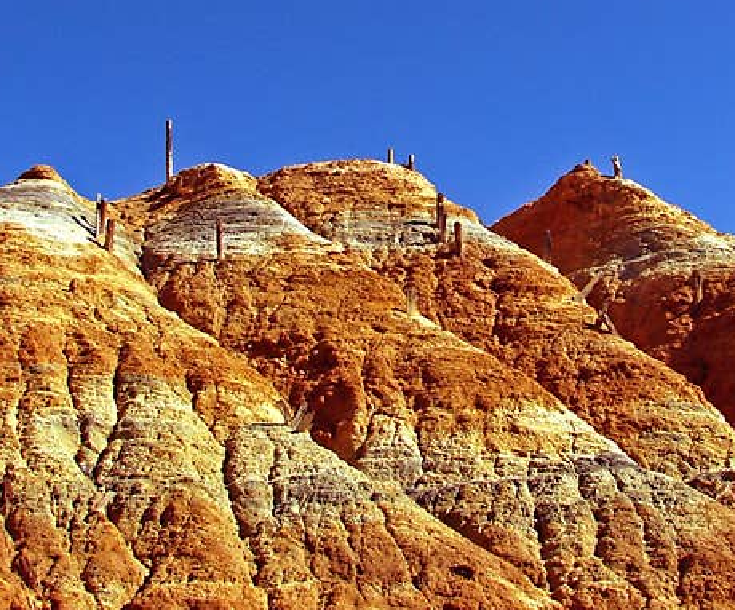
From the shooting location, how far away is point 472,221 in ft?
232

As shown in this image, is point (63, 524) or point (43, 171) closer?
point (63, 524)

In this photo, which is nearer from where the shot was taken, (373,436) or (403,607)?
(403,607)

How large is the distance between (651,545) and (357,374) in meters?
12.5

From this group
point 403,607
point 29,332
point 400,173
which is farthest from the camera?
point 400,173

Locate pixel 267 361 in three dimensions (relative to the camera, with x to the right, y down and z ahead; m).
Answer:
(-3.60, 2.03, 56.25)

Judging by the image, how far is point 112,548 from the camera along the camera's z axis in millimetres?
42617

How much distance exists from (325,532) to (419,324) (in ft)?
48.7

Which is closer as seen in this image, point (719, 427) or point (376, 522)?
point (376, 522)

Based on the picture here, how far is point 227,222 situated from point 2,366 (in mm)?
18425

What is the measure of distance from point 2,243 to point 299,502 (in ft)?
54.5

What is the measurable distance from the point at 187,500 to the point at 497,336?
64.1 feet

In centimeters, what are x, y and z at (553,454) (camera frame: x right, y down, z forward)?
(614, 492, 5096)

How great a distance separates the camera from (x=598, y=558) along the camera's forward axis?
46.5m

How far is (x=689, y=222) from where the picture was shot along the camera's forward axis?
7351cm

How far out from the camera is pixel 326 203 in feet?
230

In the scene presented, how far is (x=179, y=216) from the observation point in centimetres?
6753

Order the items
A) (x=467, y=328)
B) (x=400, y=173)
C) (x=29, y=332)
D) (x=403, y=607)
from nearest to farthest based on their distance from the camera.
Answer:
(x=403, y=607)
(x=29, y=332)
(x=467, y=328)
(x=400, y=173)

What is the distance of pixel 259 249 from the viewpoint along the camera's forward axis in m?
63.3

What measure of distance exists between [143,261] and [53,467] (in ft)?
64.1

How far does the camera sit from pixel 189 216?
67133 mm

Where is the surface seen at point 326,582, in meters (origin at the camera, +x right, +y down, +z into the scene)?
(-1.10, 7.63, 43.27)

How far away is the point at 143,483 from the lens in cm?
4535
